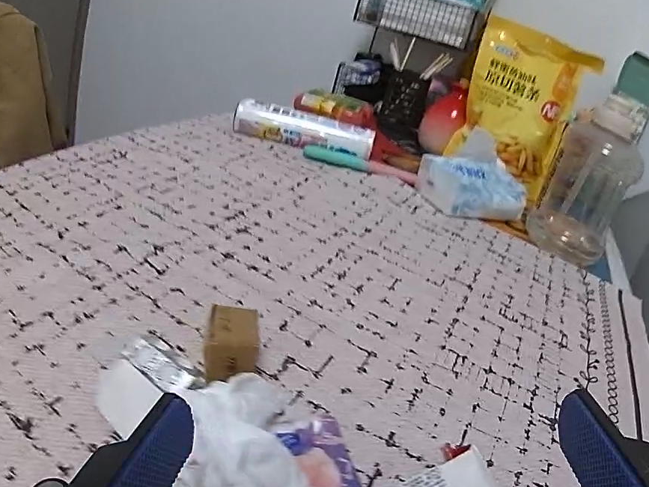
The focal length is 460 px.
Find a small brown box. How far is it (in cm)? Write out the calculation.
Position in the image: (230, 343)
Edge pixels: (203, 343), (259, 343)
Apparent size = 259 - 203 = 56 px
Physical size: about 2.9 cm
Depth = focal length * physical size / apparent size = 460 * 2.9 / 56 = 23.8 cm
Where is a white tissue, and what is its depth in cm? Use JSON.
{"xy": [238, 461], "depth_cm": 16.4}
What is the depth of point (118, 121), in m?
1.460
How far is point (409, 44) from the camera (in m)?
0.856
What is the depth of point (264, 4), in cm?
109.4
